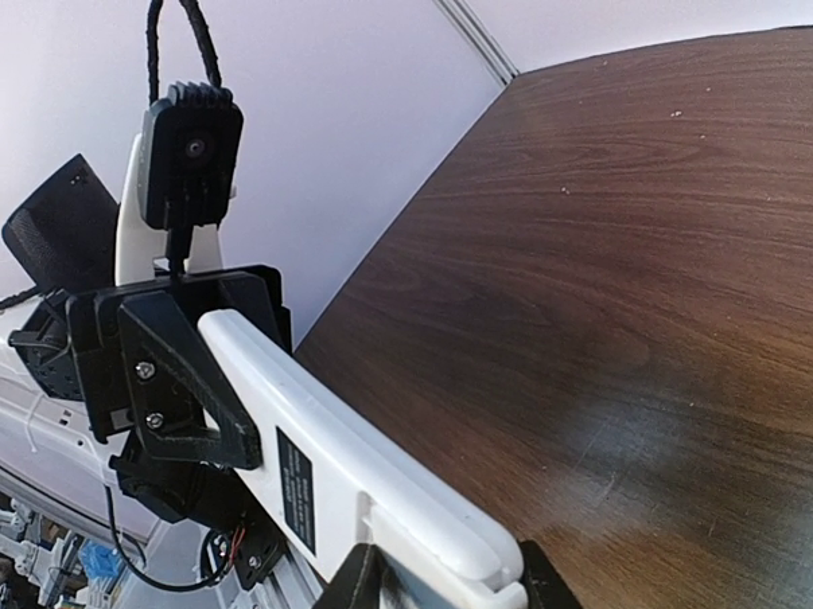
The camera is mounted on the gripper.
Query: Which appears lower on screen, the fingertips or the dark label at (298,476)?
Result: the fingertips
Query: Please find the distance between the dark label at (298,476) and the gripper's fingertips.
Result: around 4.1 centimeters
